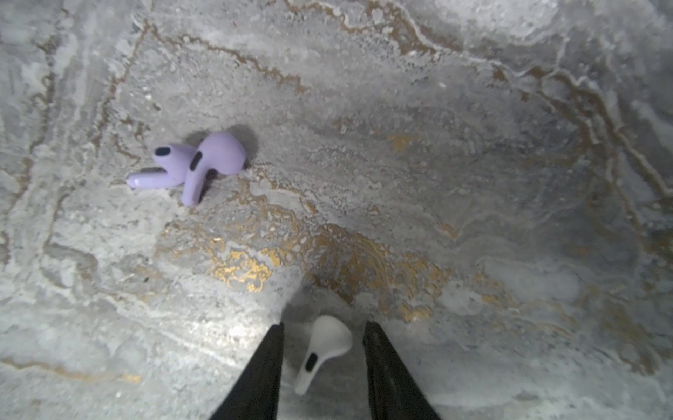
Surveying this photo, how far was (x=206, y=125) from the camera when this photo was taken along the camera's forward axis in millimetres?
100

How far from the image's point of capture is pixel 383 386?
0.075 metres

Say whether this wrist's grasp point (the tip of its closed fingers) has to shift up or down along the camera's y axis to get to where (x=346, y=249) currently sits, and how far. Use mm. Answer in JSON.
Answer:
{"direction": "up", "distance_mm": 33}

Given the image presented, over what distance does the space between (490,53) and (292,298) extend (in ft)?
0.409

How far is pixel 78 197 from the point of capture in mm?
102

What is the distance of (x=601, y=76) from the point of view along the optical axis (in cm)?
9.4

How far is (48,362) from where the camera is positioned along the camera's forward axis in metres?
0.102

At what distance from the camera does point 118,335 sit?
3.98 inches

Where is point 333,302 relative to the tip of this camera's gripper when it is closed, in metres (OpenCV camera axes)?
(0.005, -0.012, 0.003)

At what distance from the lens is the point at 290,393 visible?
0.098 meters

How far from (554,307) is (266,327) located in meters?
0.118

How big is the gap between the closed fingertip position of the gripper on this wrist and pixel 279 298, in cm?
2.3

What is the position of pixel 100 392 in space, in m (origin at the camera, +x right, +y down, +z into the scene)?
(-0.097, 0.077, 0.101)

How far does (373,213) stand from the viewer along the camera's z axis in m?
0.097

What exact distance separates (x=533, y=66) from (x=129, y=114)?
170 mm

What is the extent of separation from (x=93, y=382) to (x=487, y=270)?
17.3cm

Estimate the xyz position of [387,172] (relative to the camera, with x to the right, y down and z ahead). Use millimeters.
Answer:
(26, -12, 97)

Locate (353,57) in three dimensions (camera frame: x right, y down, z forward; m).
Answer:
(0.012, -0.057, 0.098)

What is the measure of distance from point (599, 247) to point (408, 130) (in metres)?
0.088

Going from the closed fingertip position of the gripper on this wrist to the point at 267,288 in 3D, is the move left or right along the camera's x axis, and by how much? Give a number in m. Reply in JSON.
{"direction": "left", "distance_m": 0.023}

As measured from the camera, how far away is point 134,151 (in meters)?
0.101

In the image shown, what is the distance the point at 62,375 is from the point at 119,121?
10.7 centimetres
